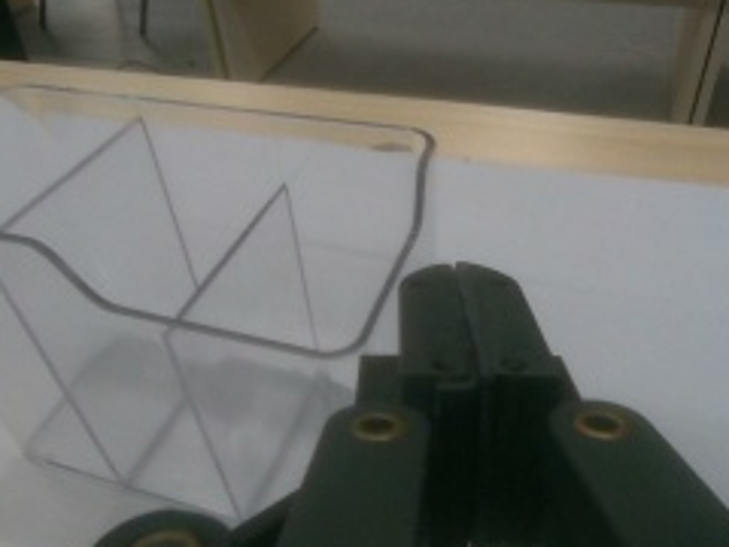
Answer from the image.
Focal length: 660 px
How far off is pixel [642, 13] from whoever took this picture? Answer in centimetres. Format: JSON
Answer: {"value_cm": 221.3}
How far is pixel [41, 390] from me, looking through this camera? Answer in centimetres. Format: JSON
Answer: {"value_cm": 18.7}
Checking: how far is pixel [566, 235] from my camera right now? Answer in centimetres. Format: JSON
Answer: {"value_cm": 28.7}
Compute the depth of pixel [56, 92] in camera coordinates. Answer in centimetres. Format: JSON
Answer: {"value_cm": 19.6}
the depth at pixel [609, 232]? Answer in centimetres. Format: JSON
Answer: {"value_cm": 28.6}
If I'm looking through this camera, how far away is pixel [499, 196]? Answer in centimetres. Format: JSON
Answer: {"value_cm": 31.3}
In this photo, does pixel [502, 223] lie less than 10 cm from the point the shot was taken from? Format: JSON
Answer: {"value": false}
